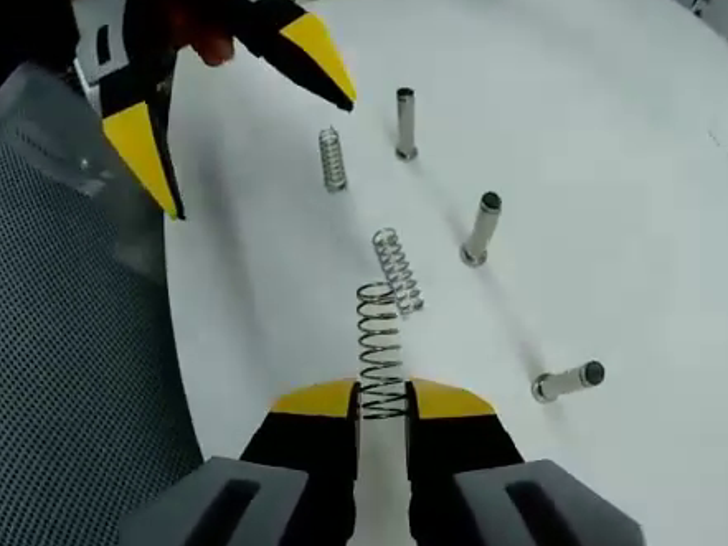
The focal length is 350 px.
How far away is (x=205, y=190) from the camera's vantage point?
0.258 m

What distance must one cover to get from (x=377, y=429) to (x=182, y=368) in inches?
5.03

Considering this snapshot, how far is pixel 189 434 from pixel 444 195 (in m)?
0.248

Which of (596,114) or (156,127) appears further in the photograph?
(596,114)

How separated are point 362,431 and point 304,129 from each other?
235 mm

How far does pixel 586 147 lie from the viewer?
0.242 metres

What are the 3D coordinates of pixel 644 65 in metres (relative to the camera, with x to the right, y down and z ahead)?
(0.390, -0.271, 0.298)

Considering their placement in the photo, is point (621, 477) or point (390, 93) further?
point (390, 93)

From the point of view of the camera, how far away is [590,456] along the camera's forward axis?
15.1 centimetres

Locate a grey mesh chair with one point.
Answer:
[60,368]

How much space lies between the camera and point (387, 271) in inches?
8.45

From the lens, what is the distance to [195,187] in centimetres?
26.2

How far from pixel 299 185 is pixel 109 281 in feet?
0.531

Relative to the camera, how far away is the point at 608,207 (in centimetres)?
21.6

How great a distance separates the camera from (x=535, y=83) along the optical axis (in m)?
0.282

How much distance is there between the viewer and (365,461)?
170mm

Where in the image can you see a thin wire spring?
[377, 327]

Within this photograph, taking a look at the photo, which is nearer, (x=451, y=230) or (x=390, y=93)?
(x=451, y=230)

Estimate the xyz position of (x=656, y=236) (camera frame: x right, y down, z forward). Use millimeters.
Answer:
(227, -20, 201)
